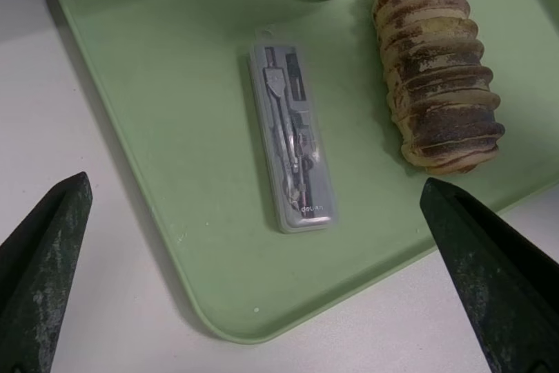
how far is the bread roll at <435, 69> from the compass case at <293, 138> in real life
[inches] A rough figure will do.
About 4 inches.
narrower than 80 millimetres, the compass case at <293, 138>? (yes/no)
yes
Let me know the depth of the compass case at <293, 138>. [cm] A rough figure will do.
The compass case at <293, 138> sits about 27 centimetres away.
